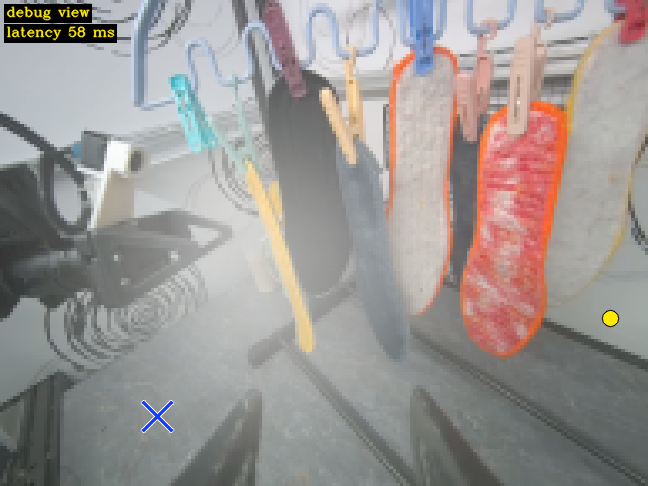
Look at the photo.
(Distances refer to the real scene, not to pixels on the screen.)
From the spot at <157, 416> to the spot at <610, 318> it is 78.8 cm.
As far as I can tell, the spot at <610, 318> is 43.0 cm from the camera.
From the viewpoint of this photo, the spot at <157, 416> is 48.9 cm away.
